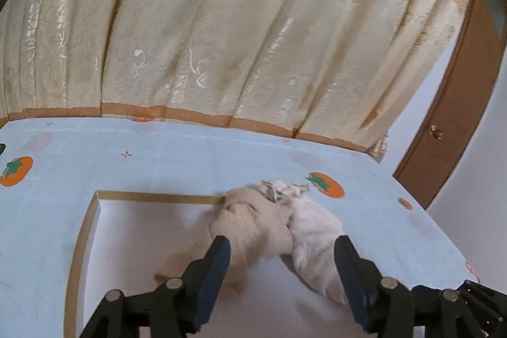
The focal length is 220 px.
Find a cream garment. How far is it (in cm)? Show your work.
Location: (314, 228)
Edges: (293, 248), (342, 225)
Size in pixels = sqrt((342 - 293)^2 + (248 - 225)^2) = 54 px
Physical size: about 6.2 cm
Depth = focal length * physical size / size in pixels = 220 * 6.2 / 54 = 25.3 cm
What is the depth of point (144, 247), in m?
0.201
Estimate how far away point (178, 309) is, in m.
0.063
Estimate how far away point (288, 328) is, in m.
0.190
